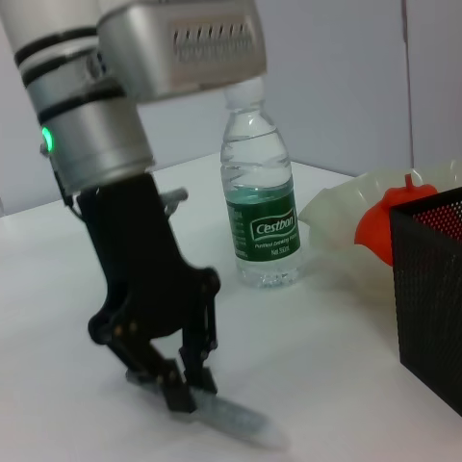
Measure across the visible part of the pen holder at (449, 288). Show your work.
Real size ≈ 12.5 cm
Edges: (441, 193), (451, 407)
Size in pixels = √((451 - 441)² + (407 - 193)²) = 214 px
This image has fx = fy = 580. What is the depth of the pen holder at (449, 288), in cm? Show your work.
Distance from the camera = focal length × real size / size in pixels = 580 × 12.5 / 214 = 33.9 cm
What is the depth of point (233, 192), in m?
0.487
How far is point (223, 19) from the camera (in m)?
0.288
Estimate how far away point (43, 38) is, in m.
0.303
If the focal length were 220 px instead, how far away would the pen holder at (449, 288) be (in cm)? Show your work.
Distance from the camera = focal length × real size / size in pixels = 220 × 12.5 / 214 = 12.9 cm
